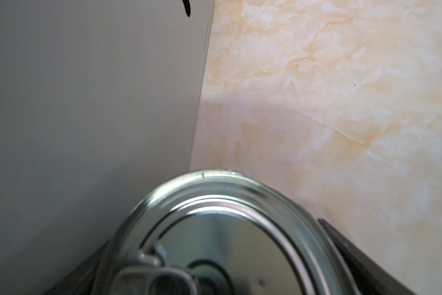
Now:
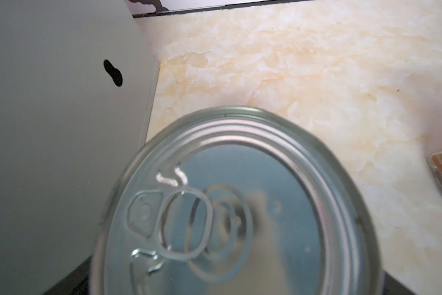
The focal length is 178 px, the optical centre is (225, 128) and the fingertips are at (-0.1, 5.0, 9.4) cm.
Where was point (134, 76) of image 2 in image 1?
[197, 10]
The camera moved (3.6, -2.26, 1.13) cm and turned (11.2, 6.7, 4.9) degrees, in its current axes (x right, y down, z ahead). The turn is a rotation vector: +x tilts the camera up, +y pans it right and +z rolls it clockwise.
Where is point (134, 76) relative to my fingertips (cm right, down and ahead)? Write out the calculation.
Match in image 1: (197, 10)
Lens distortion: small
Corrected for the turn = (197, 10) rotated by (-11.2, -6.7, -4.9) degrees = (171, 56)
Parallax in x = 171 - 134 = 37 px
Pixels from centre = 171 - 225 = -54 px
Depth = (focal length · move right - pixels from centre · move ahead) / parallax = (178 · 3.6 - (-54) · 1.13) / 37 = (640.8 - (-61.02)) / 37 = 701.82 / 37 = 19.0 cm
Right of the camera ≈ -9.7 cm
Down from the camera ≈ -5.1 cm
Offset = (right, down, depth) - fingertips = (-9.7, -5.1, 19.0) - (-0.1, 5.0, 9.4) = (-9.6, -10.1, 9.6) cm
Between the fingers? no
